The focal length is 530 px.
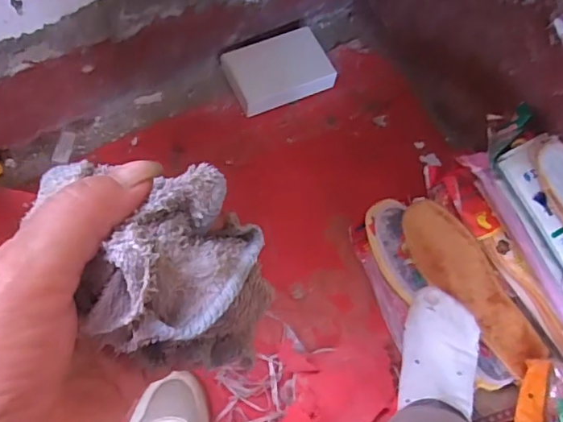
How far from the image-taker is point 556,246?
1.992 feet

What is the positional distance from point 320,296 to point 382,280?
0.272 ft

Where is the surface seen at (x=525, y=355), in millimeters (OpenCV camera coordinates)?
(288, 171, 643)

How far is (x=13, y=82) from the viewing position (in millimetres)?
651

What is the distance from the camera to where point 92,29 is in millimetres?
658

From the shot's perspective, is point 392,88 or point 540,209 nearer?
point 540,209

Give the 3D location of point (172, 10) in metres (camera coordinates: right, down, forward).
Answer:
(-0.148, -0.272, 0.709)

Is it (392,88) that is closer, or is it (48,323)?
(48,323)

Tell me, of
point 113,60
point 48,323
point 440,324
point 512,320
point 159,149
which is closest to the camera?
point 48,323

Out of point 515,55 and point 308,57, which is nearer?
point 515,55

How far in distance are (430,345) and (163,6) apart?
0.539 m

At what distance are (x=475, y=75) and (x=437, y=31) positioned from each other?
0.086 metres

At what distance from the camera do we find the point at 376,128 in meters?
0.843

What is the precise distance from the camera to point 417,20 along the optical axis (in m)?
0.802

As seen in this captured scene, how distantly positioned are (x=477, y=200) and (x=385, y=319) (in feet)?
0.627

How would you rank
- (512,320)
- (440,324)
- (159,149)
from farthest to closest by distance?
(159,149)
(512,320)
(440,324)

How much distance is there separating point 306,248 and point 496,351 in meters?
0.268

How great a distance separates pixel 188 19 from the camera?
0.739 meters

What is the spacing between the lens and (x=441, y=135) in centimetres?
85.1

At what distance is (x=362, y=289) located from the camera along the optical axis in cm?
71.2

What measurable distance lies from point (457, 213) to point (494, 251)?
0.064m

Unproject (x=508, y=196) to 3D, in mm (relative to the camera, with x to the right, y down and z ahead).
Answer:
(261, -16, 625)

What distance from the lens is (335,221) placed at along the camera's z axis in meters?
0.764
